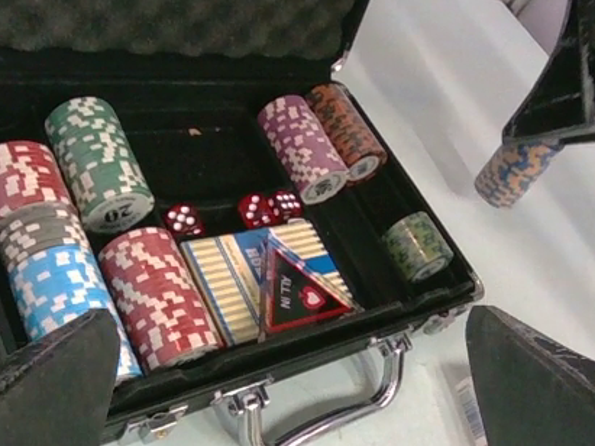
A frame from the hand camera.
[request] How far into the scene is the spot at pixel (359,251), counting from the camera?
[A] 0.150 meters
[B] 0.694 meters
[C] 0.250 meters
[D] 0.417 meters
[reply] D
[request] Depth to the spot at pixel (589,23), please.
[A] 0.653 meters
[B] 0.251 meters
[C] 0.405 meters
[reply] C
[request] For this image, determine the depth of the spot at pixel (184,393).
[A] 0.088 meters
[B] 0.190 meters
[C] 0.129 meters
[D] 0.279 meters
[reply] D
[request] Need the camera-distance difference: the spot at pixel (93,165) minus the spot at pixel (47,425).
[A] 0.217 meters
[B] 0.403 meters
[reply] A
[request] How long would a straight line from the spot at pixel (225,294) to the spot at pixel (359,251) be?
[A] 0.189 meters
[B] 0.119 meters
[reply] B
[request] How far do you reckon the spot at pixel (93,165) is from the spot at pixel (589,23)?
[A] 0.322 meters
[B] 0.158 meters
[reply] A
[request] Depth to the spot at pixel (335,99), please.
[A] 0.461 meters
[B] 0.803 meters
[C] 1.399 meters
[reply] A
